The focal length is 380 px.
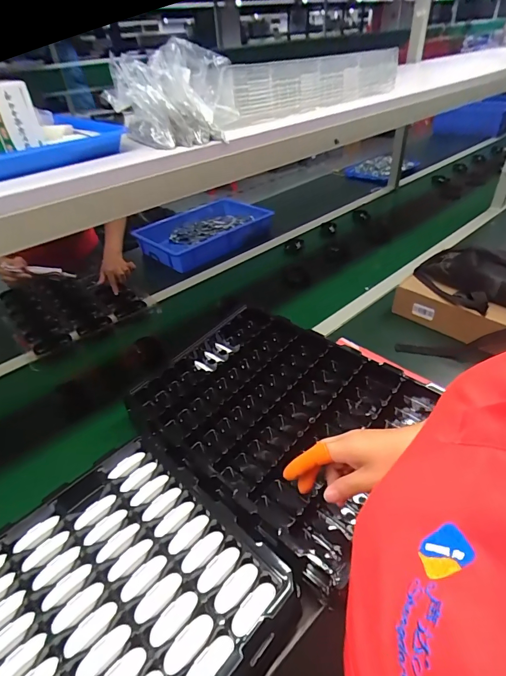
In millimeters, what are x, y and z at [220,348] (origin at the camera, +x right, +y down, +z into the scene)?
(-67, 21, 778)

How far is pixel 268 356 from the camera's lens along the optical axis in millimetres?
758

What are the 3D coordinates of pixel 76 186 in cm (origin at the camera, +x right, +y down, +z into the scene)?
(-20.3, -17.4, 43.1)

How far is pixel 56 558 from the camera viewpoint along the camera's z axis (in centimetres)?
50.4

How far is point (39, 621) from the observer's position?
17.00 inches

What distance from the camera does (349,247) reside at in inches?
49.32

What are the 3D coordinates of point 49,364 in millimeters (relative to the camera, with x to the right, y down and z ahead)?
(-477, 63, 884)

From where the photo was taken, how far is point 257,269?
117.6 centimetres

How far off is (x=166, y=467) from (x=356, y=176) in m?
1.830

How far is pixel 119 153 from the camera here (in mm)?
513

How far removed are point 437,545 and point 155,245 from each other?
3.892ft

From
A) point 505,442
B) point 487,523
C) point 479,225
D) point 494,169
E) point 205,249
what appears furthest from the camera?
point 494,169

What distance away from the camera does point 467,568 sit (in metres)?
0.162

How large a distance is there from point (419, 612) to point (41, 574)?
51.2 centimetres

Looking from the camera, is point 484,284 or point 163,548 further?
point 484,284

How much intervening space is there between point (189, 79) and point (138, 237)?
2.676 feet

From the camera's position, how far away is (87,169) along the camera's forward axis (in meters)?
0.488

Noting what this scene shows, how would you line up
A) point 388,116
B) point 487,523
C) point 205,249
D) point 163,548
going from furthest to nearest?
point 205,249 > point 388,116 > point 163,548 > point 487,523

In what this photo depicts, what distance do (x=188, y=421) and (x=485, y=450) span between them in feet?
1.628

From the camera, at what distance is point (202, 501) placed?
0.535m

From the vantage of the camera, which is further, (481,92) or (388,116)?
(481,92)

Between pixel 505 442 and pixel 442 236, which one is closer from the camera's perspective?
pixel 505 442

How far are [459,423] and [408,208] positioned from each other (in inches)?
58.66
